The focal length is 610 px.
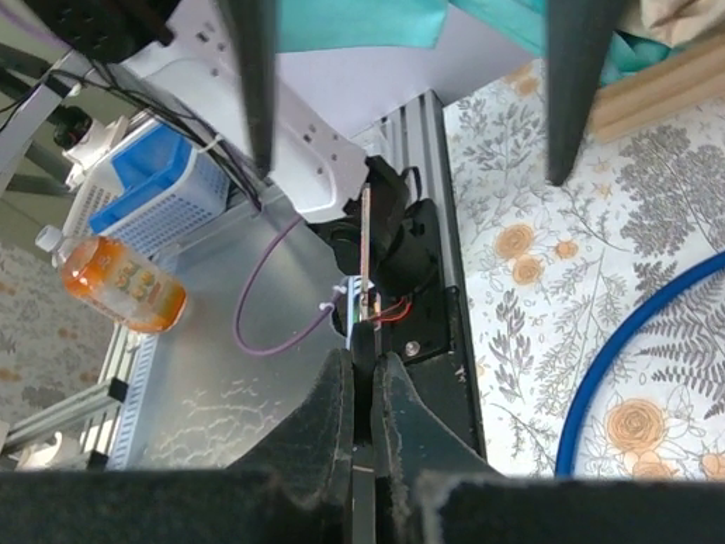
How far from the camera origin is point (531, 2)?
0.532 m

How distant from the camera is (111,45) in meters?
0.381

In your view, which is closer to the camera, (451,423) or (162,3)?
(162,3)

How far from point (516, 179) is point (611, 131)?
10.2 cm

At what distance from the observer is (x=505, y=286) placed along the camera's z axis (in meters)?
0.557

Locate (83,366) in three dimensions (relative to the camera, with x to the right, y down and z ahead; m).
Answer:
(-1.039, 0.352, 2.266)

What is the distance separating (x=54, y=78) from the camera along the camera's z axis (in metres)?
0.750

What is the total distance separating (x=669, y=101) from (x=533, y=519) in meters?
0.597

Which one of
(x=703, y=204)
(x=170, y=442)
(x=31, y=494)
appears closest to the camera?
(x=31, y=494)

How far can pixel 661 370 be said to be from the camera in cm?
43.1

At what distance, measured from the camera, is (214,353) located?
0.767m

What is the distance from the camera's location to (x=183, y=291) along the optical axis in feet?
2.863

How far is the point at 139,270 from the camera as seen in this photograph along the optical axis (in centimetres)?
81.4

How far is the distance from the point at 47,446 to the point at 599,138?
831mm

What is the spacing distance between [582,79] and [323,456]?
5.11 inches

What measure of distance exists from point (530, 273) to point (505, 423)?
5.60 inches

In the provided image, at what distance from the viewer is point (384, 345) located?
1.946 ft

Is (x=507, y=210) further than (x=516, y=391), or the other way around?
(x=507, y=210)

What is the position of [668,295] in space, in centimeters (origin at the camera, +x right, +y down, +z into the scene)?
(23.1, 1.8, 45.2)

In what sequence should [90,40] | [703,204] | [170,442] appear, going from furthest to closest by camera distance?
1. [170,442]
2. [703,204]
3. [90,40]

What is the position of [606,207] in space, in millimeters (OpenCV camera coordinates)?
(218, -58, 539)

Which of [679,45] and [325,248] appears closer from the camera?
[679,45]

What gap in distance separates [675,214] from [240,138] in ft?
1.162
